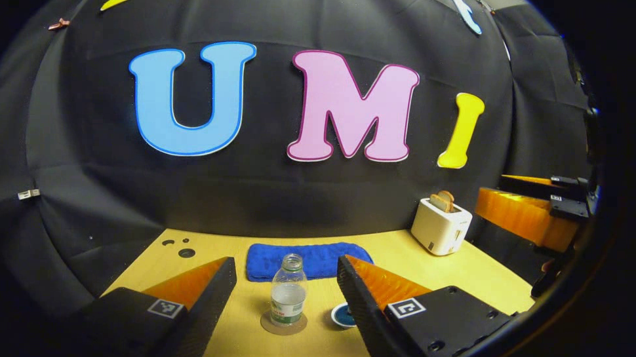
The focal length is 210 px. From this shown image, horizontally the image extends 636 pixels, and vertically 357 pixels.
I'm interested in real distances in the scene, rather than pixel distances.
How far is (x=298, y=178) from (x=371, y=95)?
0.774 feet

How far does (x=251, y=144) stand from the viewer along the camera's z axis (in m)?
0.381

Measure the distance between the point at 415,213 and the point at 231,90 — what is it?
558 mm

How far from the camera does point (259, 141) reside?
0.382 meters

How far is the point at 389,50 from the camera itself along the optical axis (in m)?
0.335

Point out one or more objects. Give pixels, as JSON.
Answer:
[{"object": "round coaster", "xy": [284, 330]}, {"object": "table", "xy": [471, 270]}]

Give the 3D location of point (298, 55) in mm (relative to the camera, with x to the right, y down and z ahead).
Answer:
(-27, -240, 309)

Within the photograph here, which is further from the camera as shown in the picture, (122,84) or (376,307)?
(122,84)

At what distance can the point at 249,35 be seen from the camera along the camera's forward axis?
0.903ft

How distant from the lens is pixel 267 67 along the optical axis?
1.032 feet

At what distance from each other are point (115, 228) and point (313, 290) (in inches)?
22.71

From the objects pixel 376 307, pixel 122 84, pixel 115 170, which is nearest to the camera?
pixel 376 307

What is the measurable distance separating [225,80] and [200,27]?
0.461 ft

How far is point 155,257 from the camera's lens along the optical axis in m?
0.339

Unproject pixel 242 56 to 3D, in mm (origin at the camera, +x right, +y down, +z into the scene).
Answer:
(-122, -237, 289)

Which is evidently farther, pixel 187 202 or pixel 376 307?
pixel 187 202

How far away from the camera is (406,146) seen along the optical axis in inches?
17.12

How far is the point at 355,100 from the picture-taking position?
364 mm
